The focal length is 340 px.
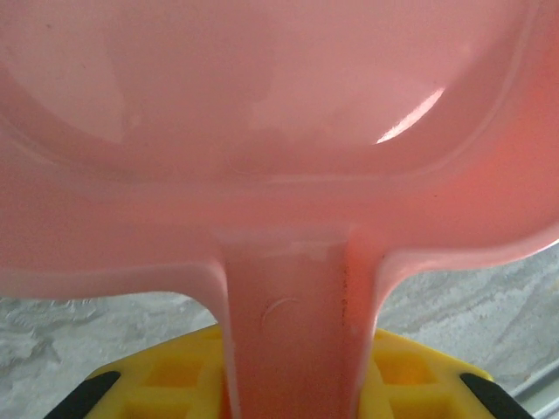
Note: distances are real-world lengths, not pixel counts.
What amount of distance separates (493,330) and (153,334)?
0.211 m

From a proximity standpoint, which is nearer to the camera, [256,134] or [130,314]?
[256,134]

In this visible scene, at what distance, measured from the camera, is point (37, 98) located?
0.231ft

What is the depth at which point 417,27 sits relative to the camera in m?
0.077

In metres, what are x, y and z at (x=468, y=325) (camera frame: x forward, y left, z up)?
(0.216, -0.118, -0.073)

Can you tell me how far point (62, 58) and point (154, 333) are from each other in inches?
6.05

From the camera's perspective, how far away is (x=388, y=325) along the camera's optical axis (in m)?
0.206

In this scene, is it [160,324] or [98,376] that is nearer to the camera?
[98,376]

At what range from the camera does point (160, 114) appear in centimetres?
7.6

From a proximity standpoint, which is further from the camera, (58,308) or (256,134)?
(58,308)

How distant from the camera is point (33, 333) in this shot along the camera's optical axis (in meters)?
0.175

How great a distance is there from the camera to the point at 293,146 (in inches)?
3.23

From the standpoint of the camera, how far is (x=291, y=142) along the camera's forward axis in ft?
0.269

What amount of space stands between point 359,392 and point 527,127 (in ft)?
0.223

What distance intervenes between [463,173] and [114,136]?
80mm

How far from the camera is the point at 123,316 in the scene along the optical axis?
0.178 meters

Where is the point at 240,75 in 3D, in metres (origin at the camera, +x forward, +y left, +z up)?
(0.075, 0.010, 0.030)

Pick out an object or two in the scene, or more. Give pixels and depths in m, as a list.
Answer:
- stiff pink plastic dustpan (280,113): 0.080 m
